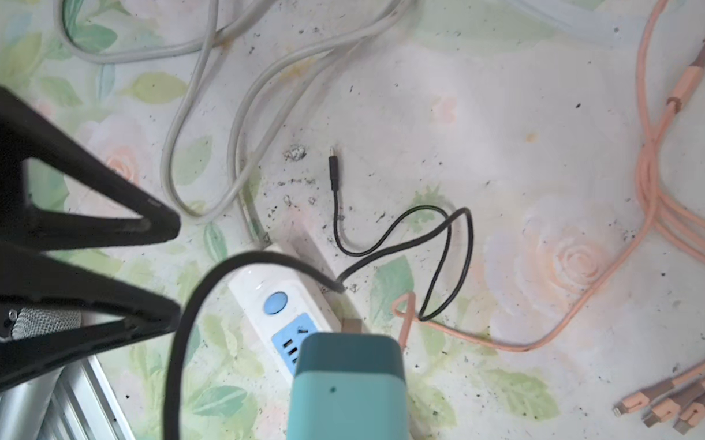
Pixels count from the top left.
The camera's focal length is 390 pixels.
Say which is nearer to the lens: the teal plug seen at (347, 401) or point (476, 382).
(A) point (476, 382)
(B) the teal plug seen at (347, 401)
(B)
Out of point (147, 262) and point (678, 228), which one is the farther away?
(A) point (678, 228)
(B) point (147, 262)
(B)
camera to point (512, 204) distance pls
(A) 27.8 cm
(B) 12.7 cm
(A)
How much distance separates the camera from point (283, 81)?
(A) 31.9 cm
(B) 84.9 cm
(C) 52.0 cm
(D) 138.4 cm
(A)
